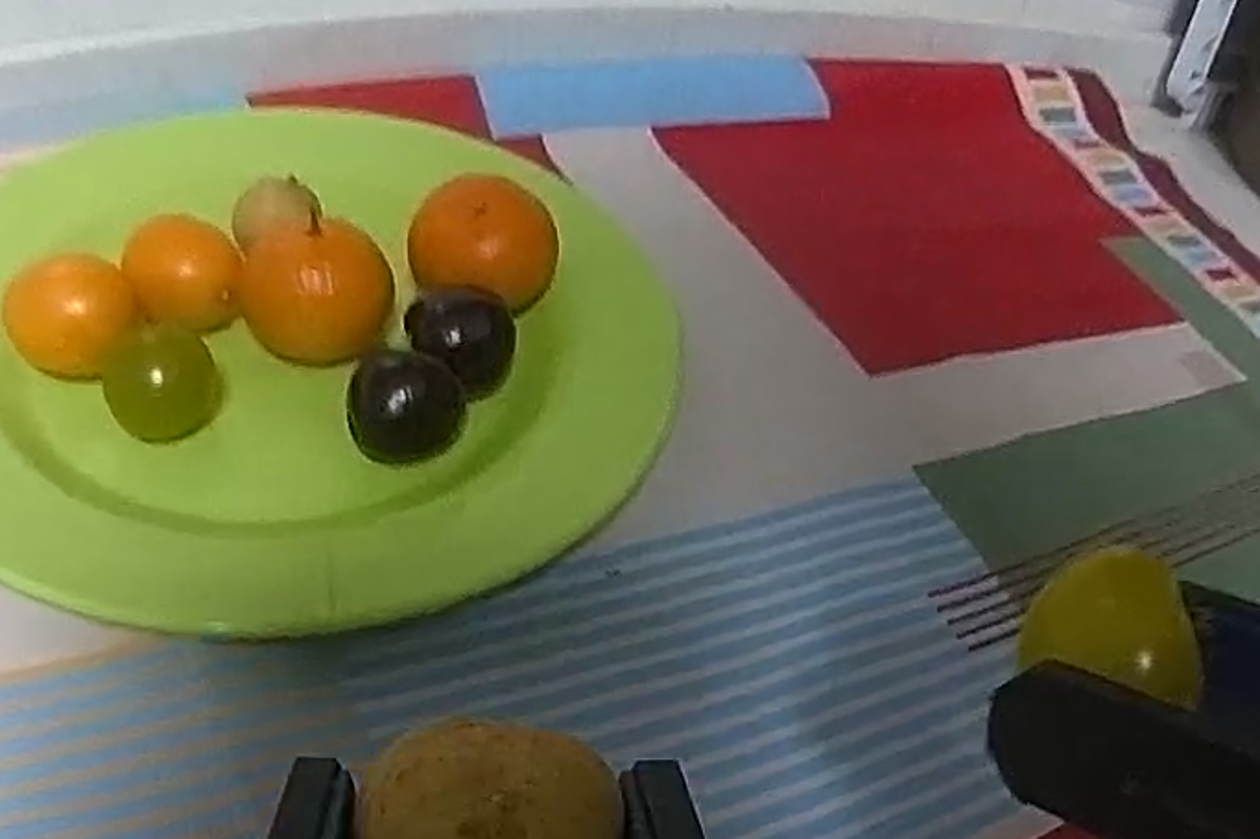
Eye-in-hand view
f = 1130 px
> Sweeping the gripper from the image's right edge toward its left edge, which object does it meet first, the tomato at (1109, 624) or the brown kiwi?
the tomato
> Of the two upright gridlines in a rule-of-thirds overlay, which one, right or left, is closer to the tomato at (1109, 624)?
right
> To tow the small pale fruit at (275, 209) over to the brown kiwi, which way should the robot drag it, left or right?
right
